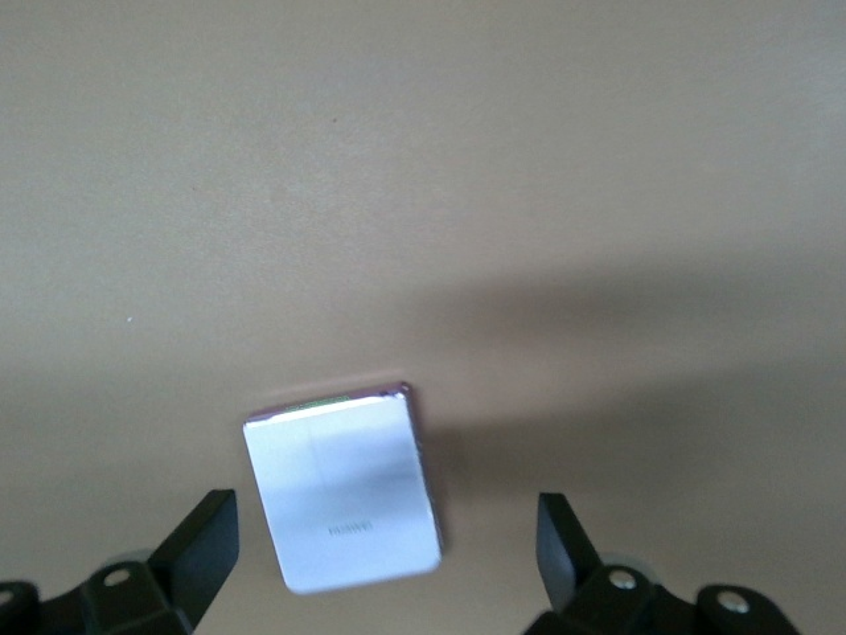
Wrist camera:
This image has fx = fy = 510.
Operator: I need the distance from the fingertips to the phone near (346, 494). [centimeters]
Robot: 7
